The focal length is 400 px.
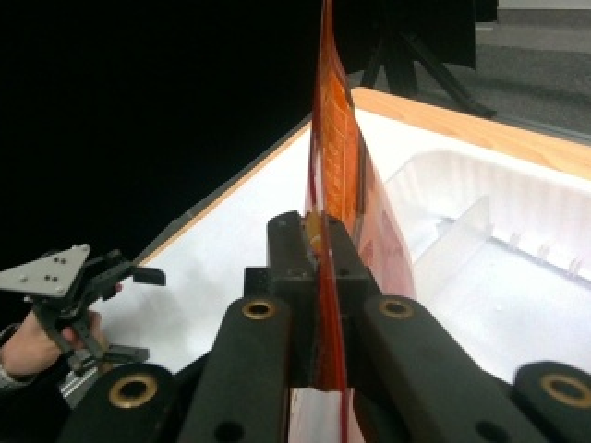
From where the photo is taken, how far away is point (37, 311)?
0.391 metres

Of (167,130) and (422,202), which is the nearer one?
(422,202)

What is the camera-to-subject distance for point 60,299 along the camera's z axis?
38.5cm

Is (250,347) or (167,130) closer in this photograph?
(250,347)

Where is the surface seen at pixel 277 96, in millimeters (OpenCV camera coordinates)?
(-53, -366, 1176)

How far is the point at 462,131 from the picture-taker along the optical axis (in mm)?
543

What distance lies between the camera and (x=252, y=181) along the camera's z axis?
2.007 ft

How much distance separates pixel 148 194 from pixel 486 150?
802mm

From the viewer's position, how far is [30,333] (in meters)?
0.406

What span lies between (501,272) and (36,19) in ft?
2.818

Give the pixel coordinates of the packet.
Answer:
[335, 174]

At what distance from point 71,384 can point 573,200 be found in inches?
22.84

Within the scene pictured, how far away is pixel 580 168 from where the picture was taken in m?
0.449

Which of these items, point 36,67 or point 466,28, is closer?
point 36,67

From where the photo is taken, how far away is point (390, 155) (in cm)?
53.8

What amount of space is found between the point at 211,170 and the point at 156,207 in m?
0.186

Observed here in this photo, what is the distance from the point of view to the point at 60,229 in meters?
0.900

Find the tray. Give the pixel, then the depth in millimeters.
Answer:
(542,250), 369 millimeters

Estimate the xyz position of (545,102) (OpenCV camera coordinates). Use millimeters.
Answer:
(833, -399, 1395)
